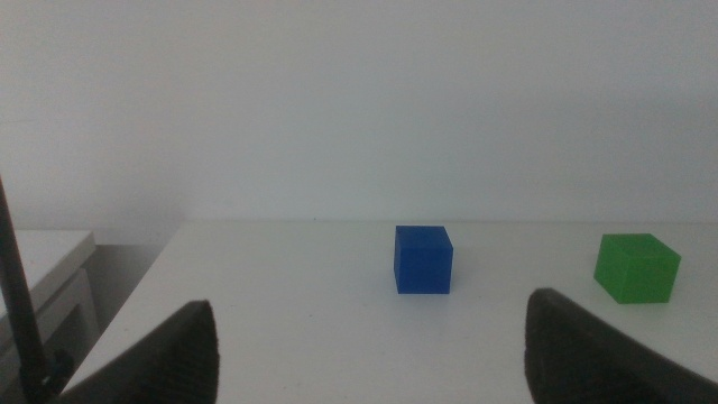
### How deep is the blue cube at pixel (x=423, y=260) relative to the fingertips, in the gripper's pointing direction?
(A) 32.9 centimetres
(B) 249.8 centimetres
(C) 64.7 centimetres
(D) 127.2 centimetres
(A)

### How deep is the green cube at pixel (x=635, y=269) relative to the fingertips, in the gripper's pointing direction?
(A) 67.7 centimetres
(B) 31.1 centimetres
(B)

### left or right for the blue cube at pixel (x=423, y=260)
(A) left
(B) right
(B)

